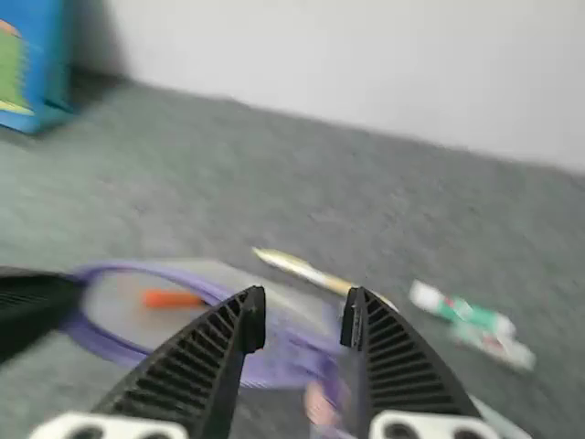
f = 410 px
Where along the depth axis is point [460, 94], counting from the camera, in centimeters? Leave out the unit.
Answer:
46.3
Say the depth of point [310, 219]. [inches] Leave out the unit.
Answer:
16.6
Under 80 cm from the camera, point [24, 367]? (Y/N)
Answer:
Y
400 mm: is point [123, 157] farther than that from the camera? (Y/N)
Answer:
Y
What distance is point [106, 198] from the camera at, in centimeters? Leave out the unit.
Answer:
46.5
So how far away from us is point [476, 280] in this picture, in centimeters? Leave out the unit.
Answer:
36.5
